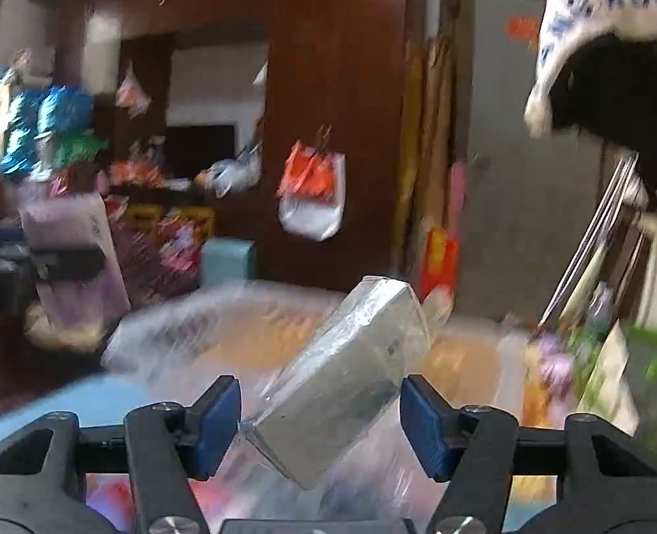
<question>How far is the point at (170,330) from where the picture was taken?</question>
<answer>38 cm.</answer>
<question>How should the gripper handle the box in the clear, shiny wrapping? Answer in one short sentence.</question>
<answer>Grip it gently but firmly on opposite sides so the wrapping doesn't slip or tear.</answer>
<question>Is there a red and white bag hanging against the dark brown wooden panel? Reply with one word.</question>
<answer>Yes</answer>
<question>Please give distance of pixel (43,142) from the point at (170,330).</question>
<answer>306 cm.</answer>
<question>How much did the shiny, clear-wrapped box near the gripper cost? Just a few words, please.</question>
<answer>Can't tell from the photo.</answer>
